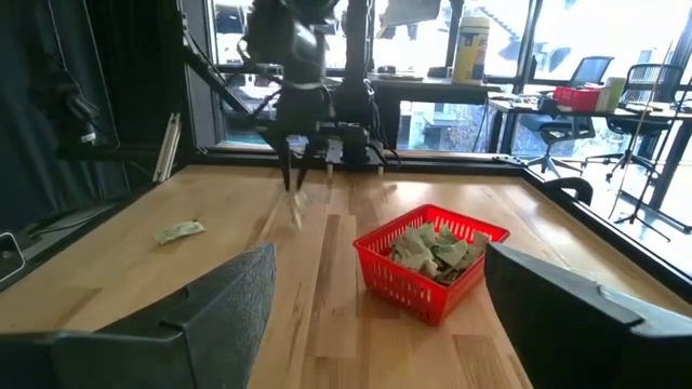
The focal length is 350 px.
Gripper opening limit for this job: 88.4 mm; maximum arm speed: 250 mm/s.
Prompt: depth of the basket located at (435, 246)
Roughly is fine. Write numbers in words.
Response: fifteen inches

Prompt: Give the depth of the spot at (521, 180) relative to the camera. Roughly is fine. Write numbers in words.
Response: twenty-nine inches

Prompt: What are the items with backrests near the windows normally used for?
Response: Sitting on

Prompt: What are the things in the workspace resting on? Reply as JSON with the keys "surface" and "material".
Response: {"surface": "tabletop", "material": "wood"}

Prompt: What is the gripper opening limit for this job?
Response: The gripper opening limit is 88.4 mm.

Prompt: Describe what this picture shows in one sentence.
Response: Dark gripper jaws face a wooden table holding a red plastic basket of crumpled greenish pieces and one more piece to the left, with another robot arm and office chairs by large windows behind.

